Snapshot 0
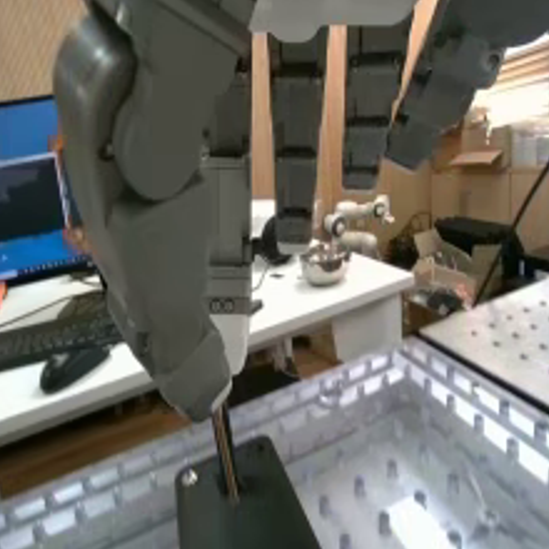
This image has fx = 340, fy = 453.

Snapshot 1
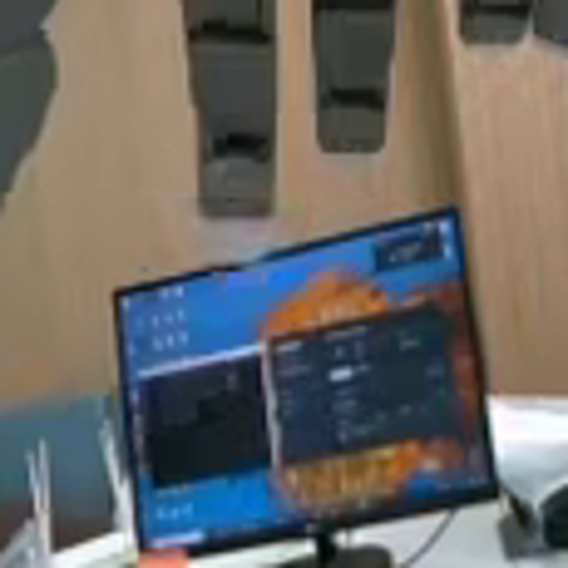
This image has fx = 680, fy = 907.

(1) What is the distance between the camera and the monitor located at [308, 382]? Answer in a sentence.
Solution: Its depth is about 1008 millimeters.
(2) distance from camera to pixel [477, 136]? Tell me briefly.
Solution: Maybe 2578 millimeters.
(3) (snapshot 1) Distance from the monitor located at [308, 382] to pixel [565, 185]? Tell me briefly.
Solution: Close to 1914 millimeters.
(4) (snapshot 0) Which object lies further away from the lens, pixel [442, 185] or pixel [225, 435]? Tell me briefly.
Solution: Probably pixel [442, 185].
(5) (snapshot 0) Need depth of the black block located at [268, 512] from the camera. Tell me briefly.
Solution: 195 millimeters, roughly.
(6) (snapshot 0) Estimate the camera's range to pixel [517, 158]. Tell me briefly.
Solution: Looks like 2380 millimeters.
